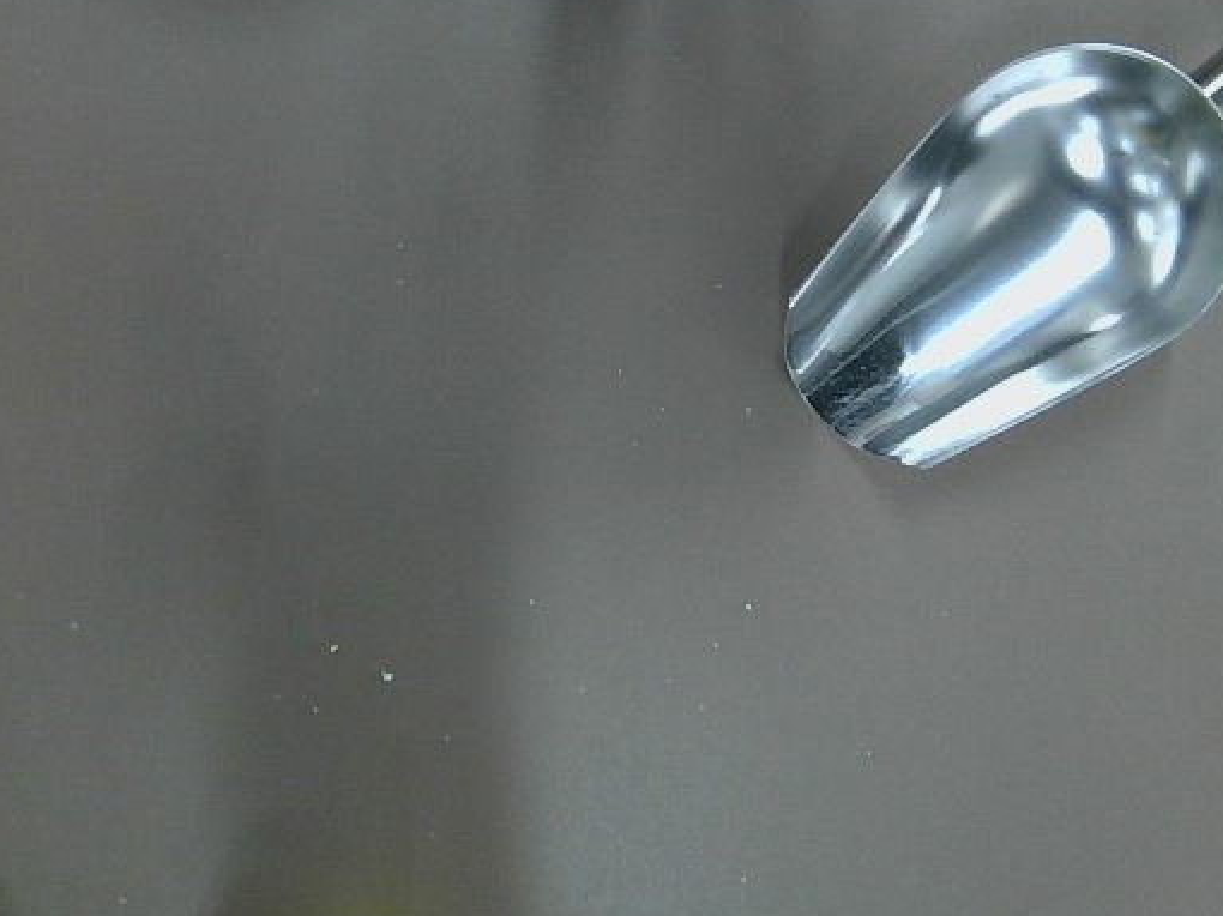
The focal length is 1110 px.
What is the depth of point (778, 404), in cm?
36.4
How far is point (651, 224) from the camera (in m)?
0.366
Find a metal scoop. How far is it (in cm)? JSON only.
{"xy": [1025, 252], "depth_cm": 34.6}
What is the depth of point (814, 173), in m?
0.369
